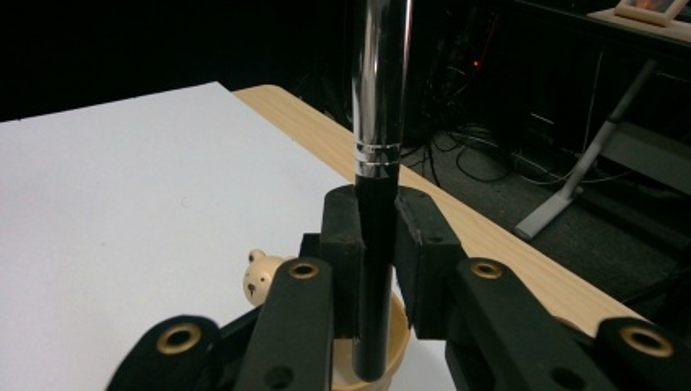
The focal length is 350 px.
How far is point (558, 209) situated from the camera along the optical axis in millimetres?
1402

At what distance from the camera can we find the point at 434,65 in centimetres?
165.3

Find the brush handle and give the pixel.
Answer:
(375,202)

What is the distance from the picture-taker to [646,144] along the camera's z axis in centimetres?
118.5

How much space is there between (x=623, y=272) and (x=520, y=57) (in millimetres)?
1026

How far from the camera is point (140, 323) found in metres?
0.242

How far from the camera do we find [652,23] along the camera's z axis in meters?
0.794

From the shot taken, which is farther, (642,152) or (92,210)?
(642,152)

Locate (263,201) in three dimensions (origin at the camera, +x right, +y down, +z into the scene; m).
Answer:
(-0.080, 0.005, 0.351)

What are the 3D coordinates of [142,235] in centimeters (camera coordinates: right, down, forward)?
(-17.3, 3.4, 30.2)

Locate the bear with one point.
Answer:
[263,274]

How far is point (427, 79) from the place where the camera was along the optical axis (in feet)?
5.436

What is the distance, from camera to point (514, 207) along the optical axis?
144.3 cm

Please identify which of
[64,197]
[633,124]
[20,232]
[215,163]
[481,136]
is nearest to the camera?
[20,232]

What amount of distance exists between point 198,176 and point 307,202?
0.120 m

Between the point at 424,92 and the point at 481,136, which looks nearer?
the point at 424,92

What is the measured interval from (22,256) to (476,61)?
184.6 centimetres

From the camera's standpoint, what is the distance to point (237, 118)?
0.470 meters

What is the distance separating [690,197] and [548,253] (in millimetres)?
842

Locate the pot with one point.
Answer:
(391,342)
